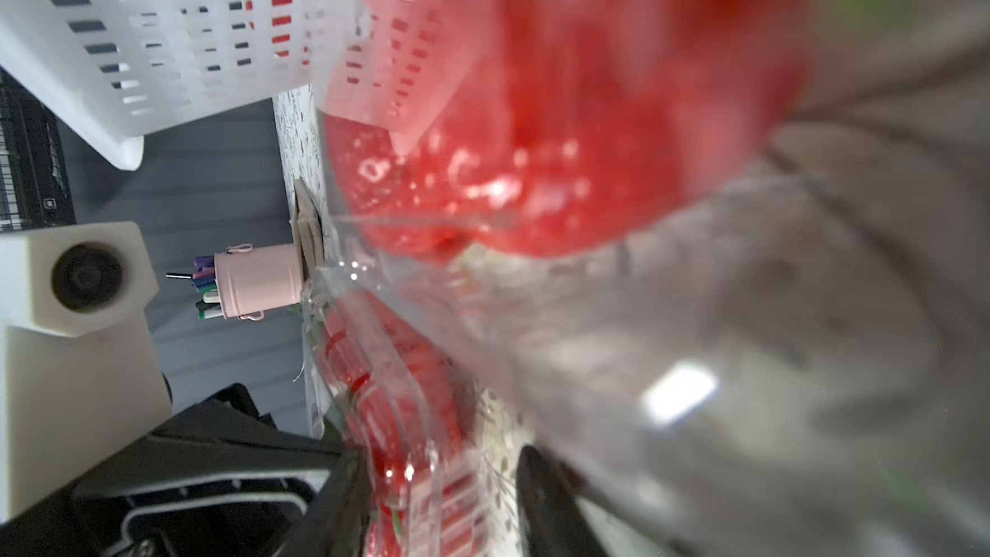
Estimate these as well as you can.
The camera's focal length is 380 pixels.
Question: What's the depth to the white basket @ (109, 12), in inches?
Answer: 4.3 inches.

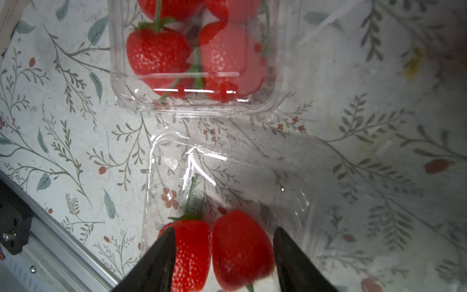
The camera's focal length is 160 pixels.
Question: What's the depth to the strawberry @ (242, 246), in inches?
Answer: 3.8 inches.

